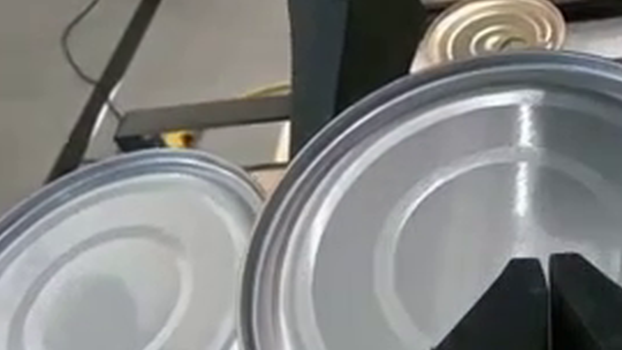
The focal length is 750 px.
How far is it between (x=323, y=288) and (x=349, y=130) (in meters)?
0.028

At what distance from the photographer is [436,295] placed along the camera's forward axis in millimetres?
125

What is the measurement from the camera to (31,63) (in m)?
2.079

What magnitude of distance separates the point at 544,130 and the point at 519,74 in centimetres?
1.1

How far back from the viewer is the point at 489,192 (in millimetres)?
127

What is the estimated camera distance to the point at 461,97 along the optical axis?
0.428 ft

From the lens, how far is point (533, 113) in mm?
126

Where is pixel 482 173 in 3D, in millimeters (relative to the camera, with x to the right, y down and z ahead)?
(30, 0, 128)

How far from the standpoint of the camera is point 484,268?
0.124m

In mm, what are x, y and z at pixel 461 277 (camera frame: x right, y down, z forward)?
(26, 17, 125)

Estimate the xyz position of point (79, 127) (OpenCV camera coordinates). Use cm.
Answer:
(-51.5, -11.0, 187.4)

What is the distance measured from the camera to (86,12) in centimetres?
213.9

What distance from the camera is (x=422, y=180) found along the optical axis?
5.15 inches

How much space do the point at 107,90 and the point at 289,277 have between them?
6.118ft

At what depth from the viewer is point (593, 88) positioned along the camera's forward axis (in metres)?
0.123
